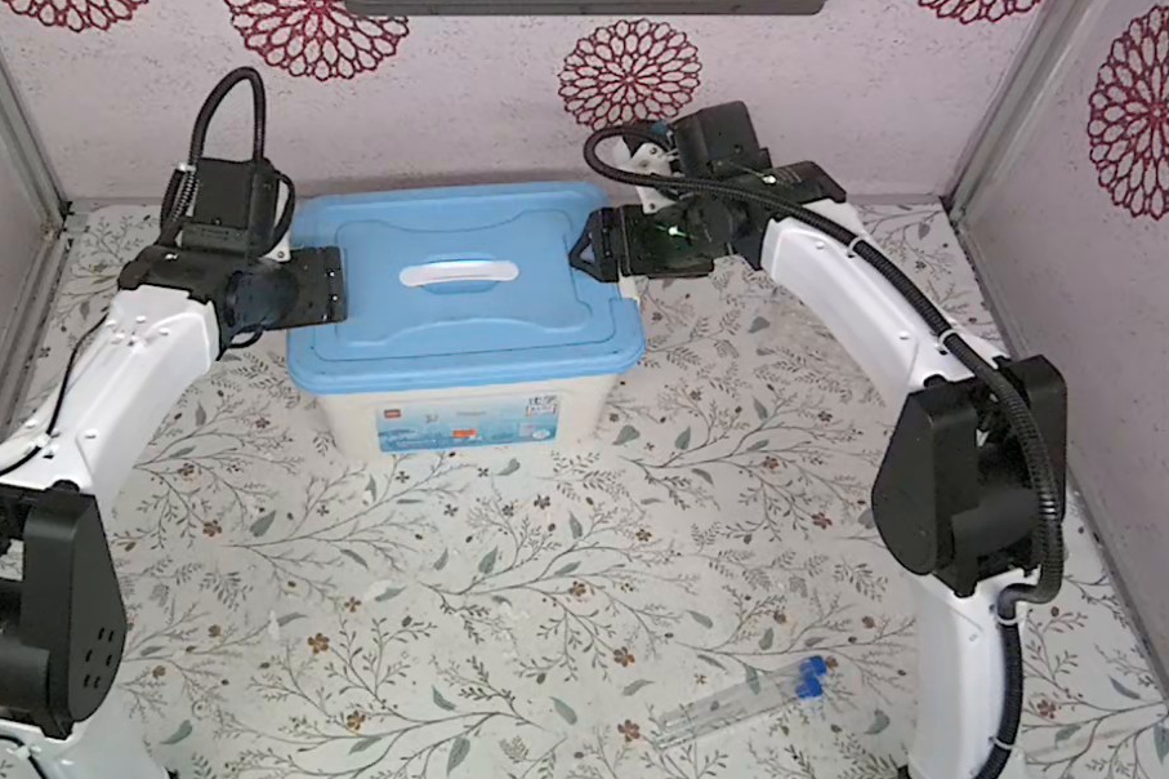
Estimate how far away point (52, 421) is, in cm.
51.8
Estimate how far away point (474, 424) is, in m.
0.964
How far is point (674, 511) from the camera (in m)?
0.968
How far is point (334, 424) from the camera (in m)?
0.952
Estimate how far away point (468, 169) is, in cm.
125.0
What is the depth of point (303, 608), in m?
0.904
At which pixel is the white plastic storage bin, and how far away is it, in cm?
(535, 414), 94.6 cm
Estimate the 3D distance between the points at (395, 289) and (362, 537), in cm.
24.9
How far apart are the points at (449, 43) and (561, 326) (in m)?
0.401
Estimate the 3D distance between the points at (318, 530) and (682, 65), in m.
0.674
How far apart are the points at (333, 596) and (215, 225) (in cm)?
40.0
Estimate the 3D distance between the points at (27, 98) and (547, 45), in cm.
62.5
